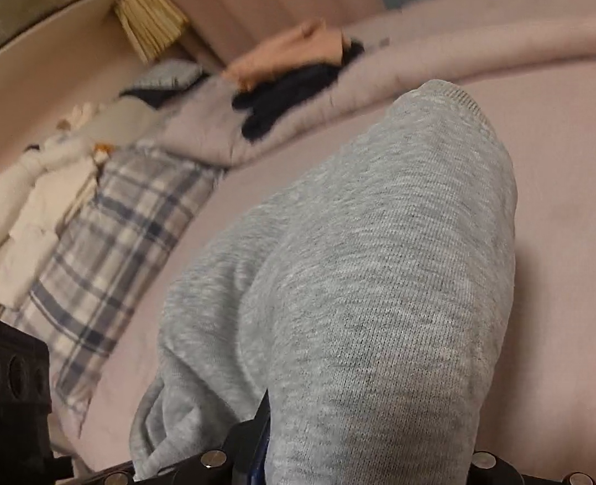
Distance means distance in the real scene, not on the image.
[request] Any idea how far the spot at (281, 433) is from the spot at (571, 392)? Tell me briefly.
[reply] Just about 0.183m.
[request] What's the camera depth reading for the spot at (281, 433)? Answer in a sentence.
[reply] That's 0.069m.
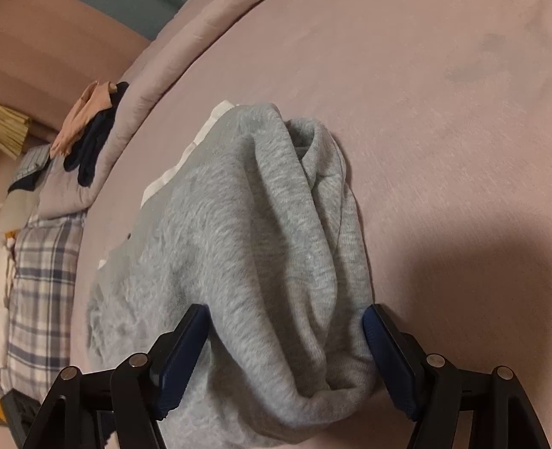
[request] Any idea how far the spot at (266, 29) is from the spot at (270, 202)? Tell me briefly.
[reply] Just about 0.328m.
[request] What's the camera depth reading for the spot at (251, 176)? Answer in a sentence.
[reply] That's 0.131m.
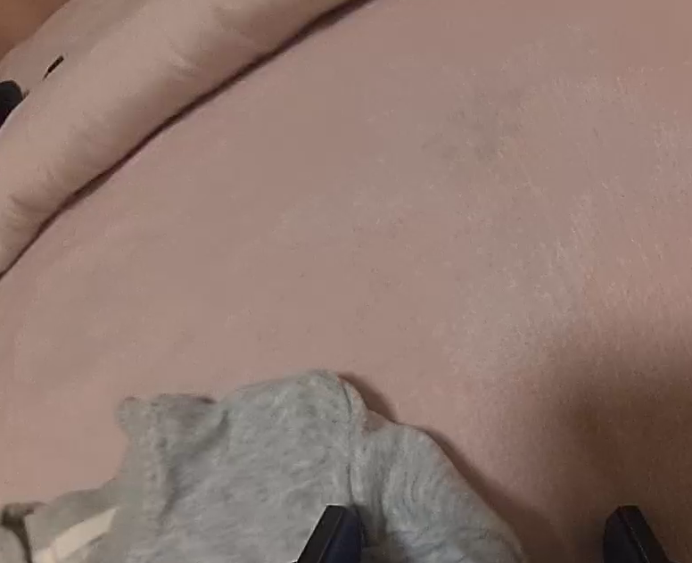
[request] Any idea how far the spot at (269, 60) is from the spot at (110, 214)? Tell me briefly.
[reply] Just about 0.140m.
[request] What's the camera depth reading for the spot at (547, 399)? Answer in a sentence.
[reply] That's 0.117m.
